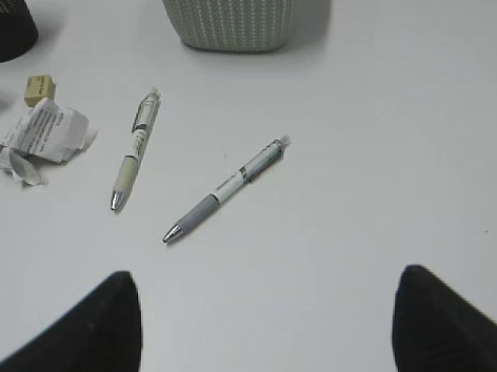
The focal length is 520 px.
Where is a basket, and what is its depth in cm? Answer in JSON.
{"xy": [222, 8], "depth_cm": 48.4}
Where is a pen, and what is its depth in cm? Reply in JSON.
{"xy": [271, 153], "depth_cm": 43.8}
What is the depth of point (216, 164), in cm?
44.1
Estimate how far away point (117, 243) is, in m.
0.393
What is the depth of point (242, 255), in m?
0.385
